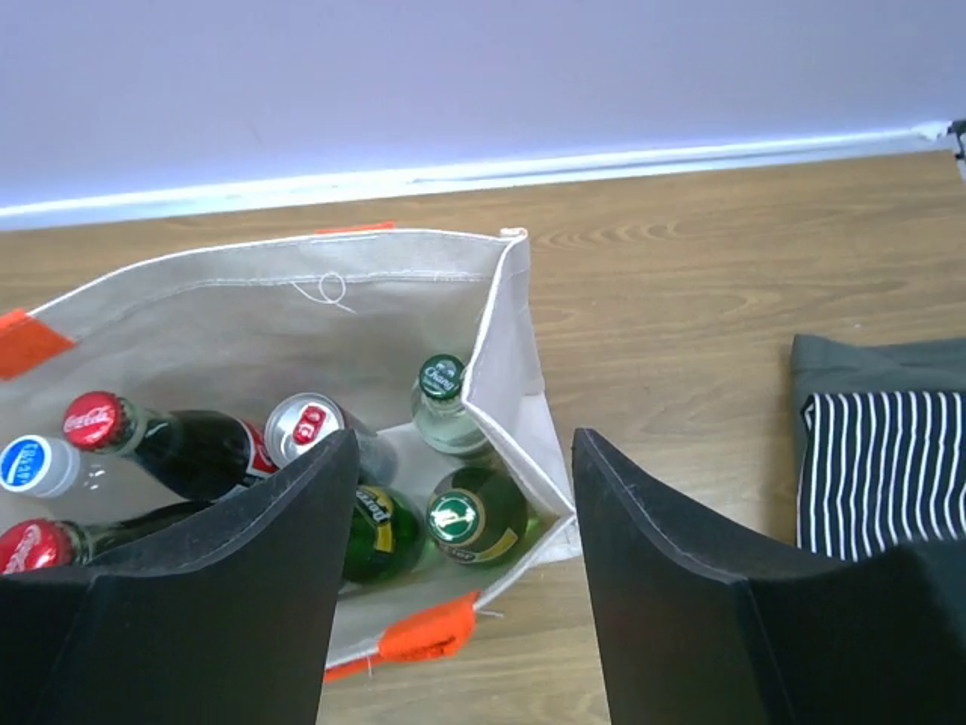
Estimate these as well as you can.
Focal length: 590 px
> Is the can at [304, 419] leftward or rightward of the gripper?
left
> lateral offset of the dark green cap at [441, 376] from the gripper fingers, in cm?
left: 1.9
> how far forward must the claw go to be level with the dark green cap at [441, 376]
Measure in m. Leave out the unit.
0.130
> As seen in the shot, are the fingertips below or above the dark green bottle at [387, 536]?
Above
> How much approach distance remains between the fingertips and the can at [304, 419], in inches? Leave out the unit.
5.3
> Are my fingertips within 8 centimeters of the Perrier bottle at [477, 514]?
No
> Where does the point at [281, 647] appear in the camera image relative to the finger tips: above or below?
Below
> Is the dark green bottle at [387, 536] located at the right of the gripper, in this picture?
No
